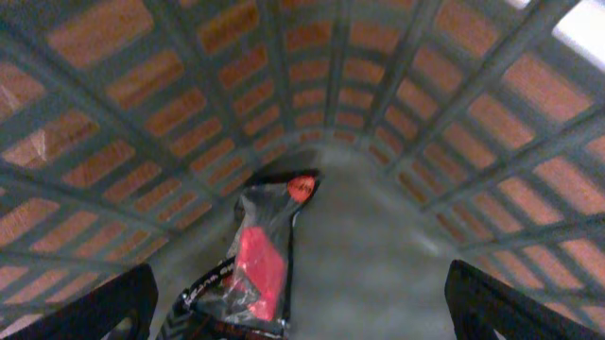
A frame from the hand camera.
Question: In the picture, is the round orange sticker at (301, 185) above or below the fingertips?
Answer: Above

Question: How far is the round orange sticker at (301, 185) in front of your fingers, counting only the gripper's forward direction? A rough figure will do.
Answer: 4in

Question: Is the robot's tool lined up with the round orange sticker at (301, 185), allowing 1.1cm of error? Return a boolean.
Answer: False

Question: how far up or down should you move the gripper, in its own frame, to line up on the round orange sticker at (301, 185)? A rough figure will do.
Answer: 1in down

